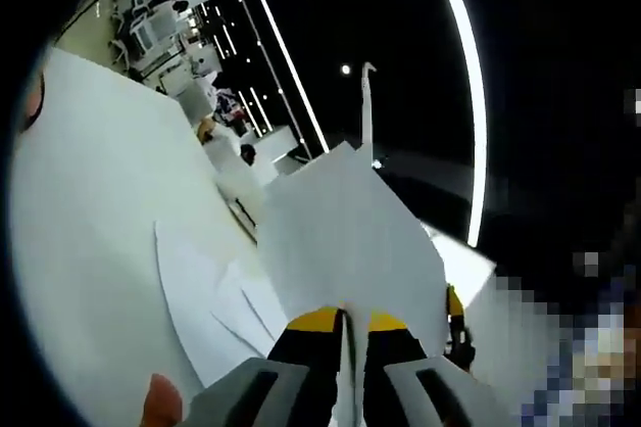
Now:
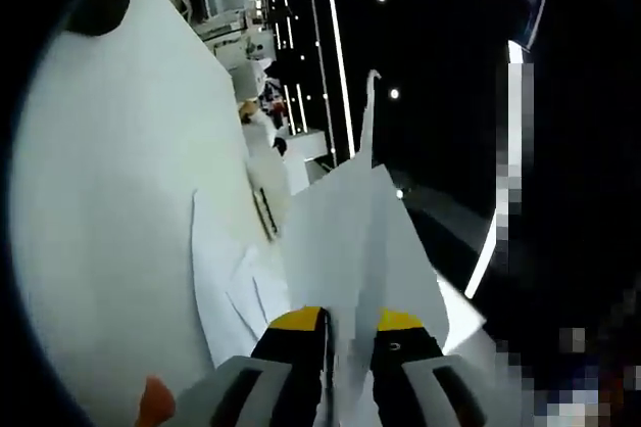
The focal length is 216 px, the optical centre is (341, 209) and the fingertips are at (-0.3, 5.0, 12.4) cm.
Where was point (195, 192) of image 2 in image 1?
[155, 225]
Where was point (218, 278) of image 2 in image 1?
[198, 300]
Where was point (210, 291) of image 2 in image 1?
[190, 315]
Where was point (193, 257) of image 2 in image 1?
[165, 287]
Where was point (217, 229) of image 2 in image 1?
[189, 253]
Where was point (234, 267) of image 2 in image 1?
[215, 285]
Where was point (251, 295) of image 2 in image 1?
[243, 308]
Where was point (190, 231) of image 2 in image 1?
[156, 264]
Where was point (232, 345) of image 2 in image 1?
[225, 362]
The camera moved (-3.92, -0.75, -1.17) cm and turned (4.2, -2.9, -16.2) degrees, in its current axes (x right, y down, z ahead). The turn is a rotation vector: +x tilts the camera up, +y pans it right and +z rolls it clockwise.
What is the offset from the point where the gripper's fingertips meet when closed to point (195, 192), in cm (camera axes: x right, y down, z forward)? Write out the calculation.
In image 1: (155, 225)
Lens distortion: too large to triangulate
Depth ≈ 20.3 cm
Right of the camera ≈ -16.5 cm
Down from the camera ≈ -2.0 cm
From the fingertips = (right, down, depth) - fingertips = (-16.5, -2.0, 20.3) - (-0.3, 5.0, 12.4) = (-16.2, -7.0, 7.9) cm
Between the fingers? no
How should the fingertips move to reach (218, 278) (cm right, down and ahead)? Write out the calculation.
In image 1: (198, 300)
Lens distortion: too large to triangulate
Depth ≈ 19.9 cm
Right of the camera ≈ -13.3 cm
Down from the camera ≈ 7.4 cm
From the fingertips = (right, down, depth) - fingertips = (-13.3, 7.4, 19.9) - (-0.3, 5.0, 12.4) = (-13.0, 2.4, 7.5) cm
Between the fingers? no
